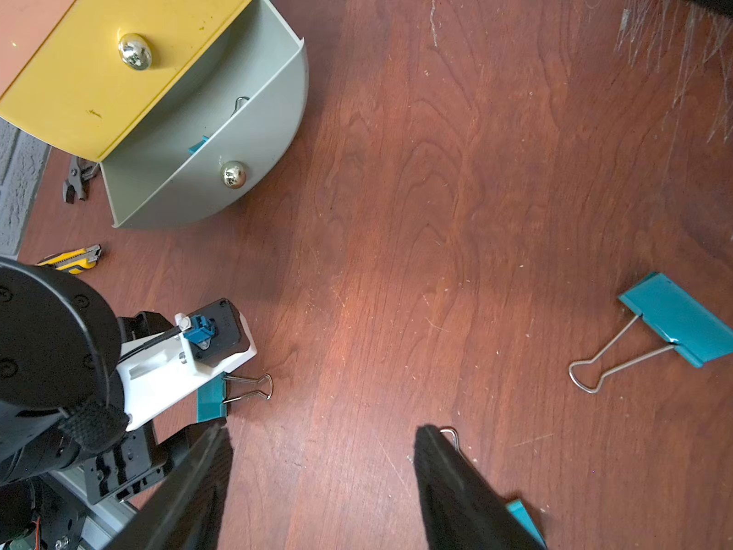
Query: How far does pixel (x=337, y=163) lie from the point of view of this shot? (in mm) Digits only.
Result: 305
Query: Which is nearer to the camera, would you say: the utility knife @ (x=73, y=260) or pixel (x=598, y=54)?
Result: pixel (x=598, y=54)
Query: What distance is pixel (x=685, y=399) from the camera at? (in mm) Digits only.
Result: 220
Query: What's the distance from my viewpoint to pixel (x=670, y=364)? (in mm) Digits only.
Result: 224
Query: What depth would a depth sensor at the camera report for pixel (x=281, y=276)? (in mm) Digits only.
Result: 302
